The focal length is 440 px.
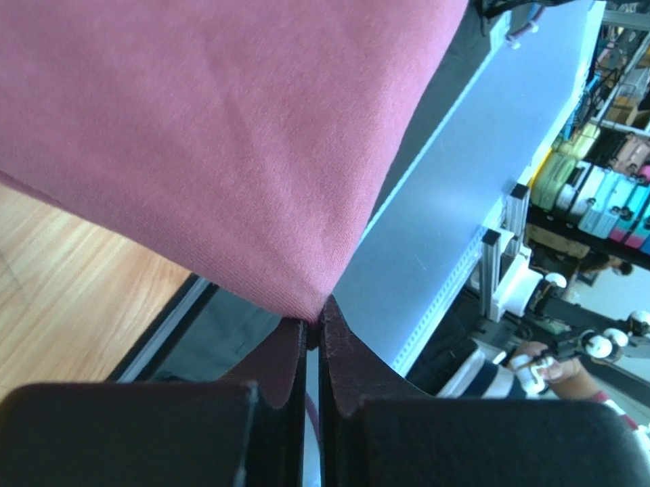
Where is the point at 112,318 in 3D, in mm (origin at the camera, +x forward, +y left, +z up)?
(243, 119, -42)

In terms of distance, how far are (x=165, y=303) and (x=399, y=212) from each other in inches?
10.86

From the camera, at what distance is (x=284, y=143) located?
148 mm

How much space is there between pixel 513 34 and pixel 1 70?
1.689 ft

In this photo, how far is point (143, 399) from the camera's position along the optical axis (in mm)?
32

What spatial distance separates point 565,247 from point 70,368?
4.610 m

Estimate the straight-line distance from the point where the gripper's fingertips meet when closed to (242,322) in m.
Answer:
0.202

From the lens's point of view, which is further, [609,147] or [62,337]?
[609,147]

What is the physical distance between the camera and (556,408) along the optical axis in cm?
3.2

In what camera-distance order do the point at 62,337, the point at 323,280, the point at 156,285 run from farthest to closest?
the point at 156,285 → the point at 62,337 → the point at 323,280

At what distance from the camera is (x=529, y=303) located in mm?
1022

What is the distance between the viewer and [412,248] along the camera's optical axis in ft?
1.784

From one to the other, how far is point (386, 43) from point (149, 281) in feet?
0.597

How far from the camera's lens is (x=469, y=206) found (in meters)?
0.654

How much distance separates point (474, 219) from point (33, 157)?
2.161 feet

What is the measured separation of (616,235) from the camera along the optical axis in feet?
12.042

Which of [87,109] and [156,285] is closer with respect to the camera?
[87,109]

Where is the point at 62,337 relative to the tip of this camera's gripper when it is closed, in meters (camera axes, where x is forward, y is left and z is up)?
(0.075, 0.133, -0.029)

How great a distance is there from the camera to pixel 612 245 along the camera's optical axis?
3788mm

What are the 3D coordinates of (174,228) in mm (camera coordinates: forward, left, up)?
(136, 47, 5)

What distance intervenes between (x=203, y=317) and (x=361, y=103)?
203 millimetres

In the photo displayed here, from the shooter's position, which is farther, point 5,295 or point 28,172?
point 5,295

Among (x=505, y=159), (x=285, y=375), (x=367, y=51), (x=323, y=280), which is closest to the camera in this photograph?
(x=285, y=375)

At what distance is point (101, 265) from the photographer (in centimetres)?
22.4

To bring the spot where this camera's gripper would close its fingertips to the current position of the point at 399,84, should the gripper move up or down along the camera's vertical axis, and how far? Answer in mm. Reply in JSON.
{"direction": "up", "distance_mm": 78}

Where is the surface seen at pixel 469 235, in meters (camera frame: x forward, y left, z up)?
(0.716, -0.234, 0.013)

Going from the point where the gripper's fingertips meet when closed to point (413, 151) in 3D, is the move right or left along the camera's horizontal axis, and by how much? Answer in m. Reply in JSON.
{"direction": "right", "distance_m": 0.090}
